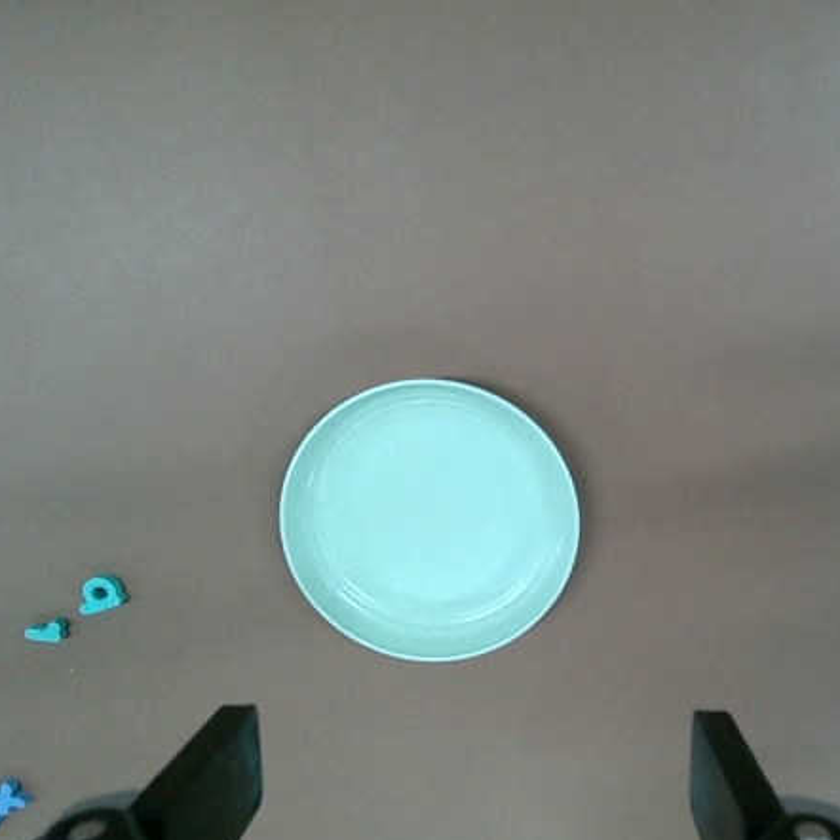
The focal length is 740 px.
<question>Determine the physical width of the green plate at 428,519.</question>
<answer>19.9 cm.</answer>
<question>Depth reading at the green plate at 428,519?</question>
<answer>50.9 cm.</answer>
